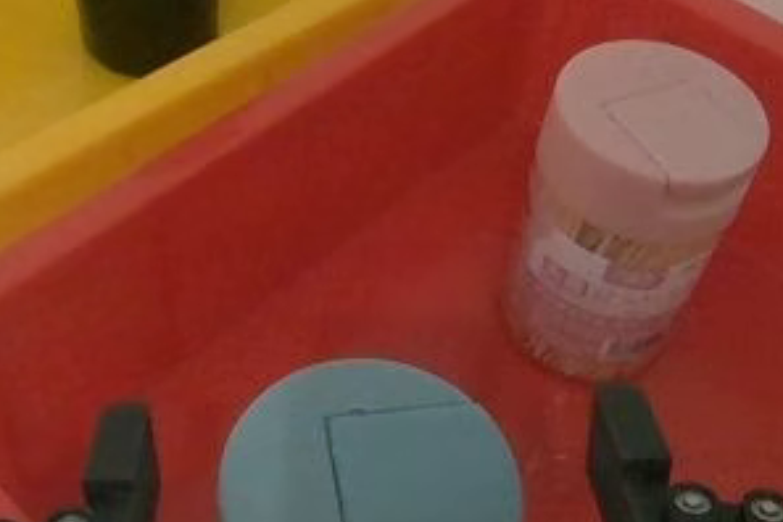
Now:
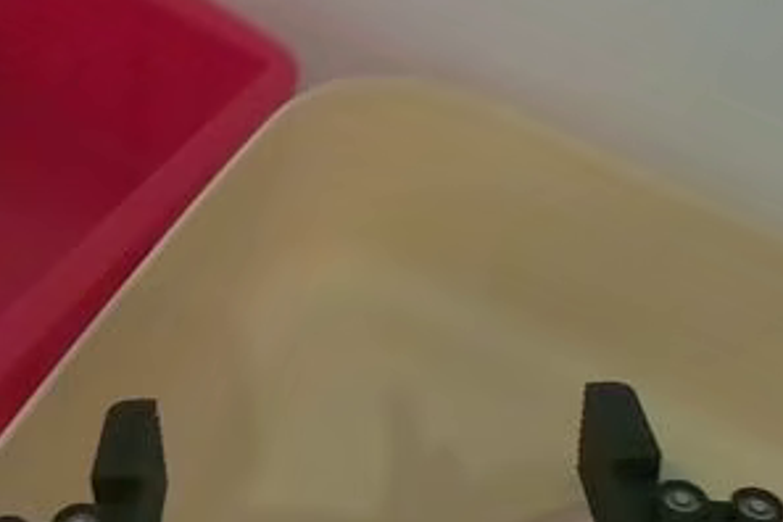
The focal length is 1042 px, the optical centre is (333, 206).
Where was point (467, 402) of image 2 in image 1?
out of view
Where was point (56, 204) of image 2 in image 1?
[766, 361]
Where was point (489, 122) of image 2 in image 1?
out of view
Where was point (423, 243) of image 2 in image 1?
out of view
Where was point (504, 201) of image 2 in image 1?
out of view
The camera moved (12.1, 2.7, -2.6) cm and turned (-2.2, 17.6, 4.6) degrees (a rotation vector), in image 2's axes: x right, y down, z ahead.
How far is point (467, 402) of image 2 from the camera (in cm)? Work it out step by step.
Match in image 1: out of view, so can't triangulate
Depth by eye ≈ 33.2 cm
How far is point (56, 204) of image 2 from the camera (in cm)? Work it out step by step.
Match in image 1: (766, 361)
Lens distortion: small
Corrected for the turn = (766, 361) rotated by (2.2, -17.6, -4.6) degrees = (431, 290)
Disparity in x = 431 - 56 = 375 px
Pixels from centre = 431 - 333 = 98 px
Depth = (focal length * move right - pixels from centre * move ahead) / disparity = (1042 * 12.1 - 98 * (-2.6)) / 375 = (12608.2 - (-254.8)) / 375 = 12863 / 375 = 34.3 cm
